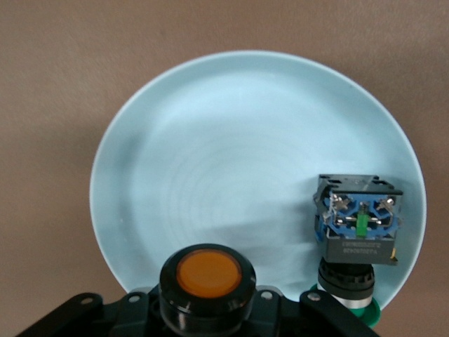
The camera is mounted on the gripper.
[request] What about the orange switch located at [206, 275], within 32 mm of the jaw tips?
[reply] no
